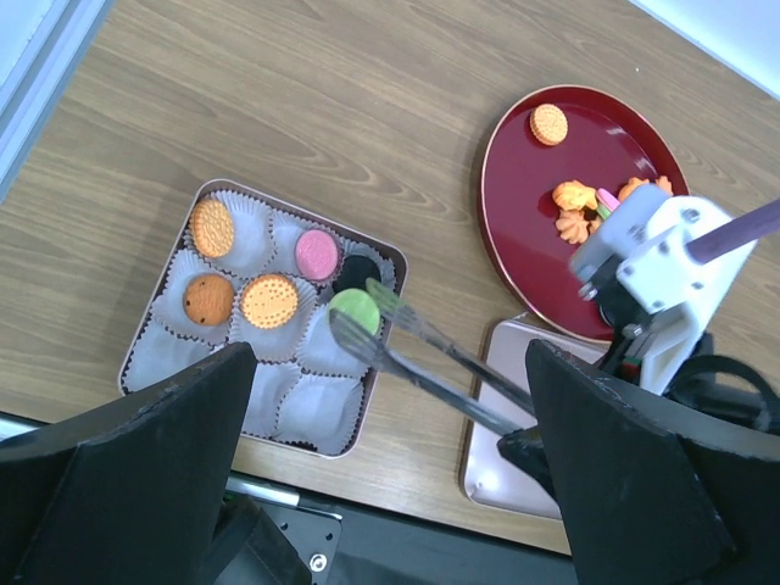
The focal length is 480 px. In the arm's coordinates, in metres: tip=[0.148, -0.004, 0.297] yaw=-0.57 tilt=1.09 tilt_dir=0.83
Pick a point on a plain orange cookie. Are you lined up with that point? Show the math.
Plain orange cookie: pixel (269, 299)
Spot straight below the gripper: (293, 370)
Error right in the image ≈ -0.021 m
Error up in the image ≈ 0.057 m
Image right, in the arm's axes = (cos(yaw), sin(yaw)) = (cos(-0.57), sin(-0.57)) = (0.842, -0.540)
Image up, in the arm's axes = (-sin(yaw), cos(yaw)) = (0.540, 0.842)
Move = error right × image right + error up × image up = -0.021 × (0.842, -0.540) + 0.057 × (0.540, 0.842) = (0.013, 0.059) m
New position = tip + move = (0.148, -0.004) + (0.013, 0.059) = (0.161, 0.055) m
Distance to move = √(0.013² + 0.059²) = 0.060 m
Lined up (within 0.02 m)? 0.060 ≥ 0.02, so no
